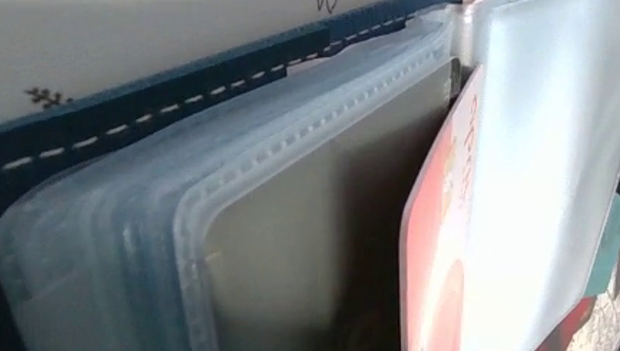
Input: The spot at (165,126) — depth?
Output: About 0.069 metres.
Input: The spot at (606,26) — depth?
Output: About 0.122 metres.
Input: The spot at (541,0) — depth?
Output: About 0.113 metres.
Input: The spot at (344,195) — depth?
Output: About 0.097 metres.
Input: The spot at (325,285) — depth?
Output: About 0.099 metres.
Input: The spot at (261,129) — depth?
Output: About 0.071 metres.
